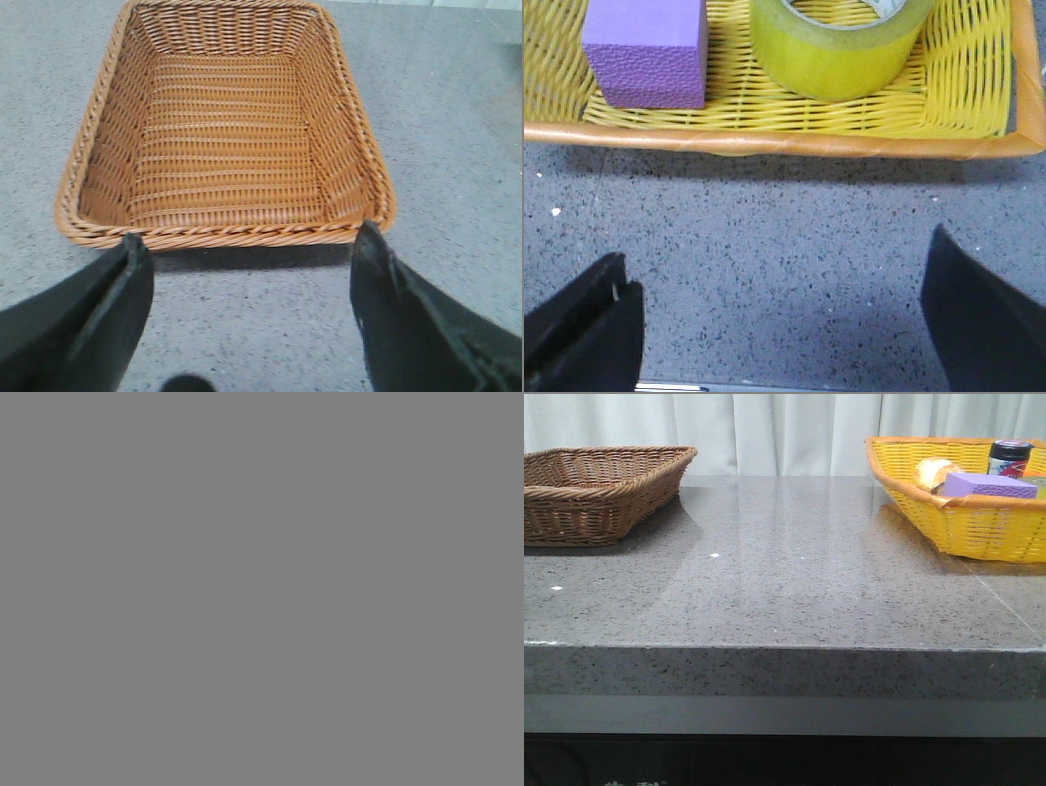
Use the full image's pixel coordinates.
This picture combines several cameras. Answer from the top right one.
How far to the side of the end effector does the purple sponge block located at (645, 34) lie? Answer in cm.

6.8 cm left.

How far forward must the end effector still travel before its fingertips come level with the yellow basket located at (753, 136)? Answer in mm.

~123 mm.

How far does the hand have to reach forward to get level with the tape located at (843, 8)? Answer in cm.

~26.6 cm.

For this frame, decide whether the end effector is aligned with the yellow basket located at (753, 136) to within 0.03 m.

Yes.

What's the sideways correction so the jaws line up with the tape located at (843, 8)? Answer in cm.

4.8 cm right.

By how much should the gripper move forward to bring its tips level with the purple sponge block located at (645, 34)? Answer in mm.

~162 mm.

